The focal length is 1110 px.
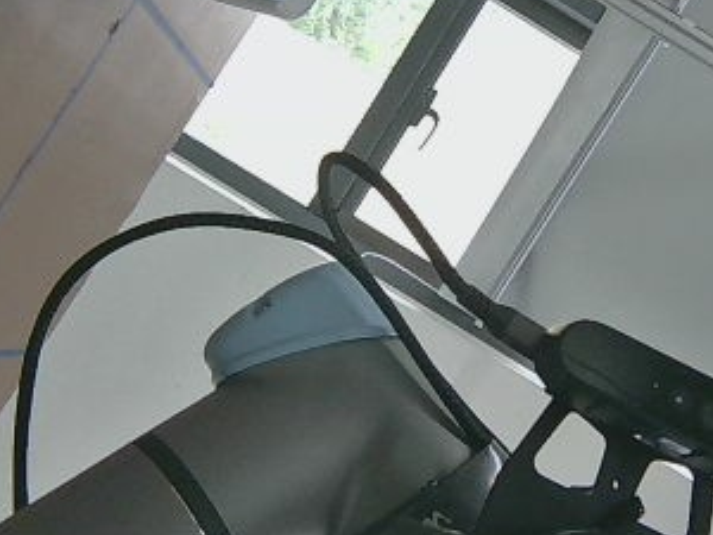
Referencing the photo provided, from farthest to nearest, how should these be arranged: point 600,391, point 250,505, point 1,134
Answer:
point 1,134 > point 250,505 > point 600,391

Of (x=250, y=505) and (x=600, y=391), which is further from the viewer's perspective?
(x=250, y=505)

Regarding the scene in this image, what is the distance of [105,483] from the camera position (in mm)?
446

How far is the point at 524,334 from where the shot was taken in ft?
1.246

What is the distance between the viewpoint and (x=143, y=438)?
1.520ft

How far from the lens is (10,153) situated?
1001mm

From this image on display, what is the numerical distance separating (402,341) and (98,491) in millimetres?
138

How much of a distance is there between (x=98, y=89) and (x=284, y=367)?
69.8 cm

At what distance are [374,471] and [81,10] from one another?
0.632 meters

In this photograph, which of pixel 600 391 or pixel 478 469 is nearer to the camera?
pixel 600 391

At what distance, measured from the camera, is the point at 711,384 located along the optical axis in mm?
356

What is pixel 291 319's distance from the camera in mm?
482

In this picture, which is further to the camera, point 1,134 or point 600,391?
point 1,134

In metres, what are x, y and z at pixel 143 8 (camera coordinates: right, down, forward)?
(-0.203, -0.250, 1.086)

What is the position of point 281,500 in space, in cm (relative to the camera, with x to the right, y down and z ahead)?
(-2.9, 9.3, 44.8)

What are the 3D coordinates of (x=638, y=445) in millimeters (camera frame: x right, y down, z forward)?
(96, 61, 373)

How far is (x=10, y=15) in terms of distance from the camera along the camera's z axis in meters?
0.853

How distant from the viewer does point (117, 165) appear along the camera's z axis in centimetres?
128.6

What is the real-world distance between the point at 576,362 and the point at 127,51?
2.760 feet

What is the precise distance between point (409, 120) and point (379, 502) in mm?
2451

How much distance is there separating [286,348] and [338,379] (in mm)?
27

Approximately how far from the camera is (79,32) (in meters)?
0.983

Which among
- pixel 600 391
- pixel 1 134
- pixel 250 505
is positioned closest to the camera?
pixel 600 391
